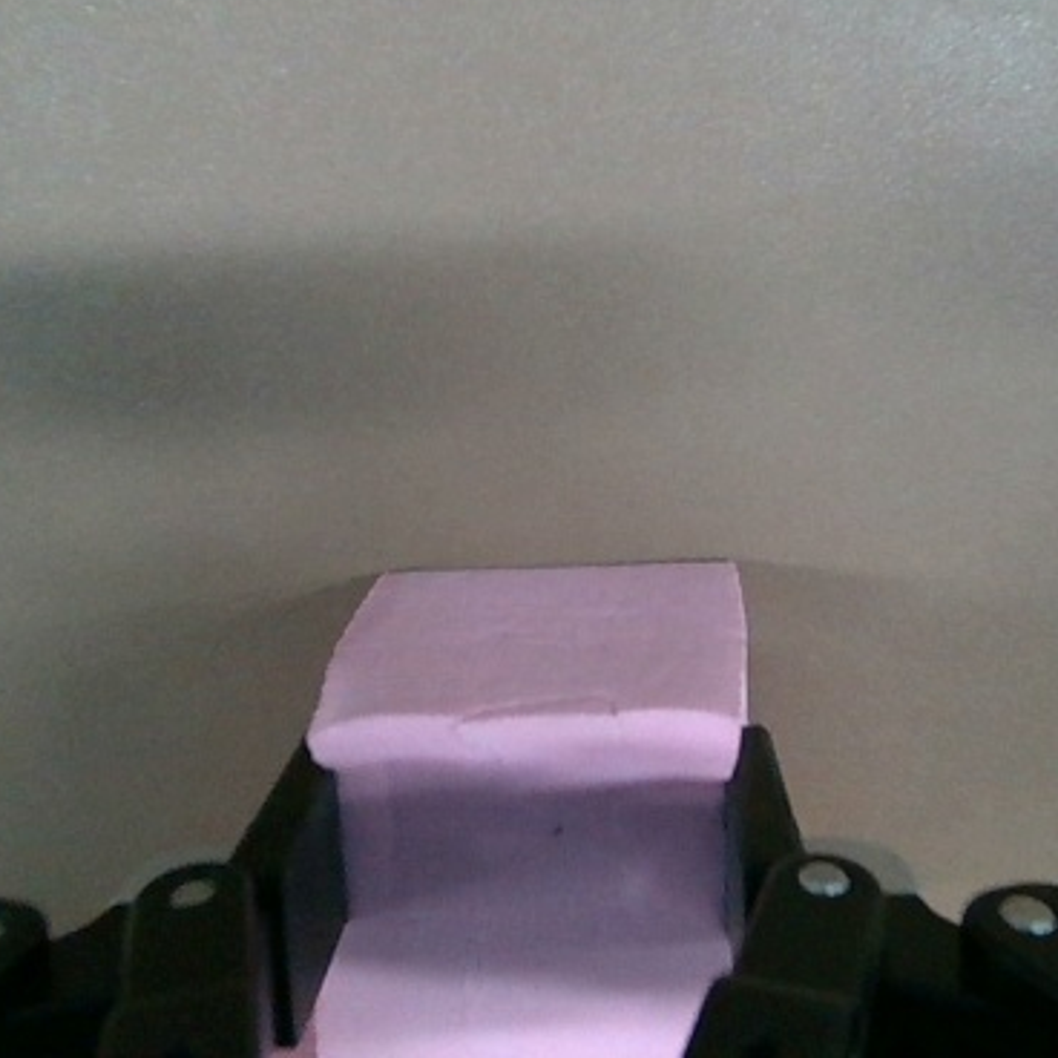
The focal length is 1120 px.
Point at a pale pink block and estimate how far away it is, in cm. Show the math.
Position in the image: (524, 728)
Edges: (346, 810), (720, 810)
Size in the image = 720 - 346 = 374 px
Real size: about 4.7 cm
Distance = focal length * real size / size in the image = 1120 * 4.7 / 374 = 14.1 cm
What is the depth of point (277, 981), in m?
0.120
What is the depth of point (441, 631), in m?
0.162
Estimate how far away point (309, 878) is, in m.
0.129
